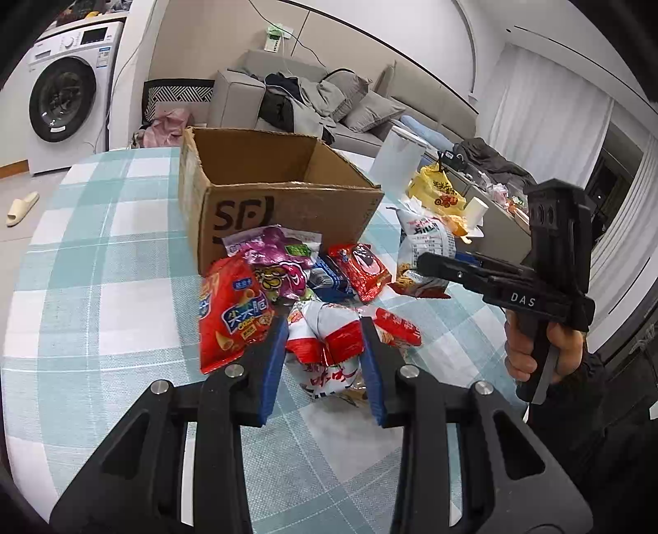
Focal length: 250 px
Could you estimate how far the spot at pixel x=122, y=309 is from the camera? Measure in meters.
0.202 m
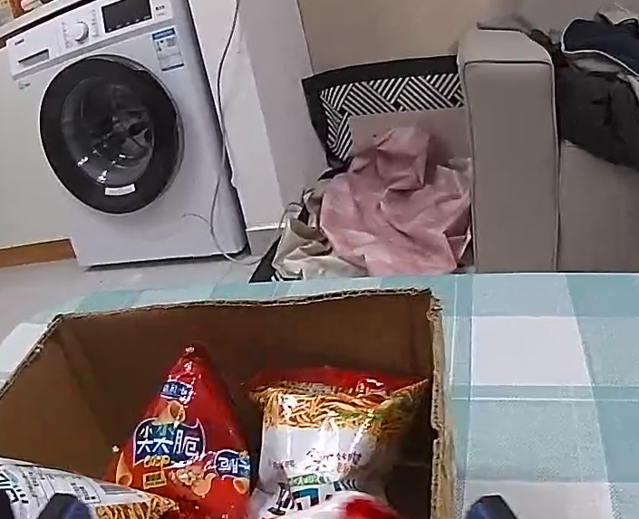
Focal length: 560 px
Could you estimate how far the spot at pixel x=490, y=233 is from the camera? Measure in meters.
1.435 m
